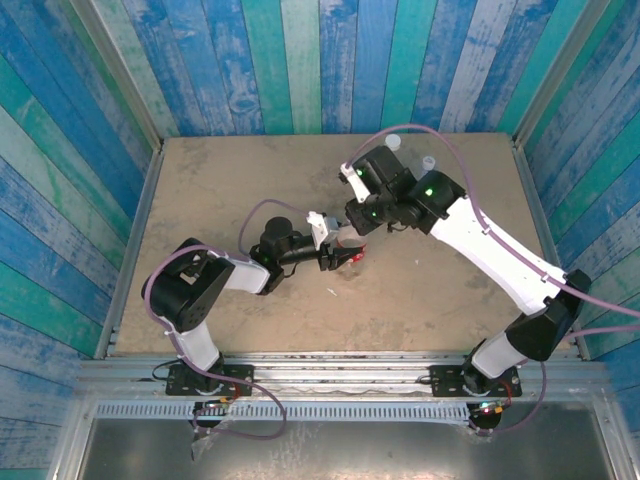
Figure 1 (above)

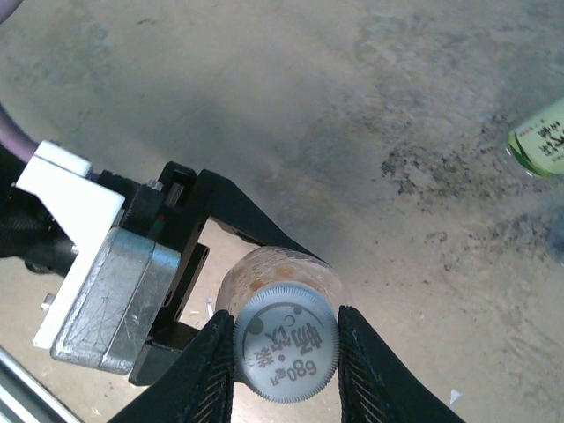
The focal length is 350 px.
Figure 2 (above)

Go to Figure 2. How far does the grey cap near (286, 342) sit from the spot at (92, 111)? roughly 0.401 m
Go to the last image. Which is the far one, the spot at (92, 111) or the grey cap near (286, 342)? the spot at (92, 111)
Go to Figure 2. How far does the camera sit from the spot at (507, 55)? roughly 0.383 m
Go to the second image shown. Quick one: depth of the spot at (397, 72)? roughly 0.385 m
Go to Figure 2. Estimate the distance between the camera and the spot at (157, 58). roughly 0.399 m
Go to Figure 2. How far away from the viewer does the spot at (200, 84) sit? roughly 0.391 m
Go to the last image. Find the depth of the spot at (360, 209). roughly 0.359 m
